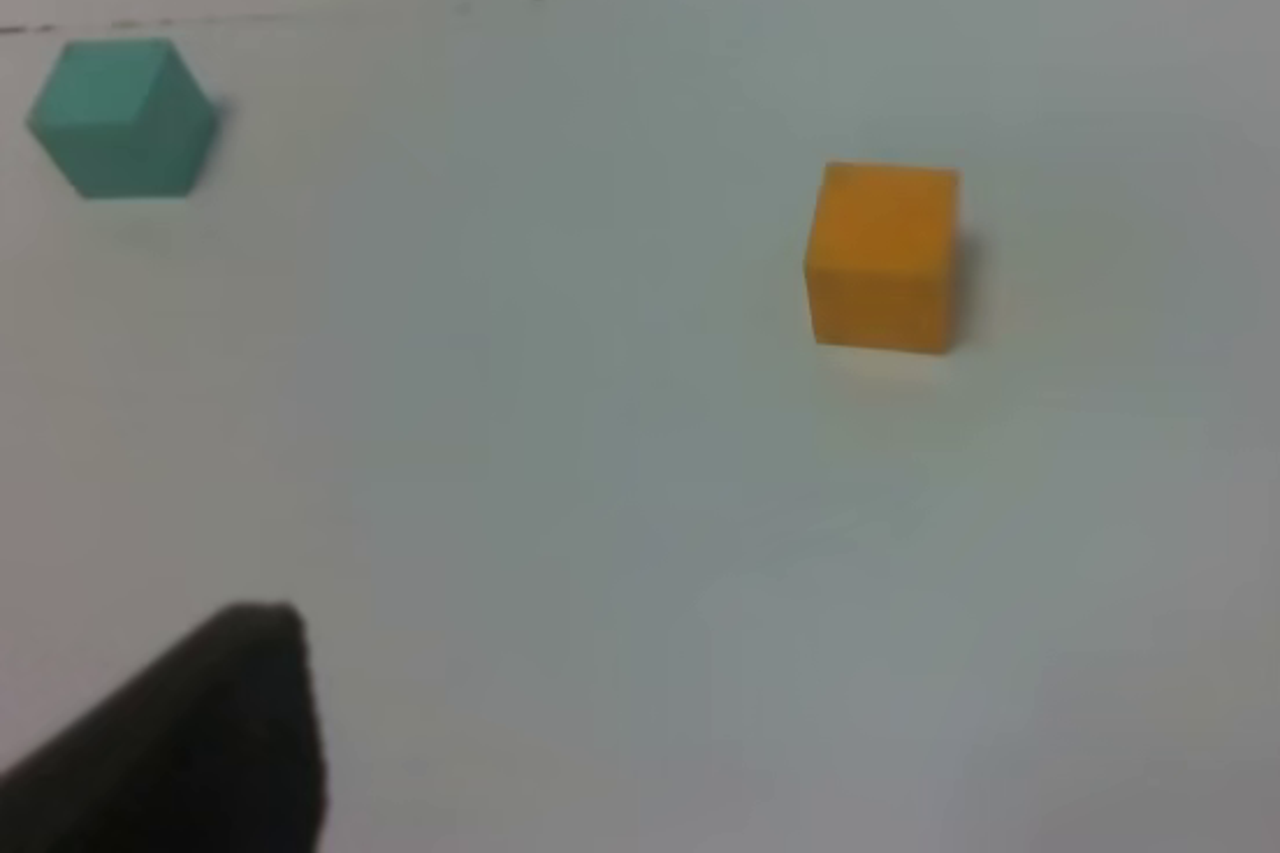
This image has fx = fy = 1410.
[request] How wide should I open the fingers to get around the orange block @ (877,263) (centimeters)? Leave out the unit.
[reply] 4.1
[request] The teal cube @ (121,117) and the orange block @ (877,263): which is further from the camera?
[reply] teal cube
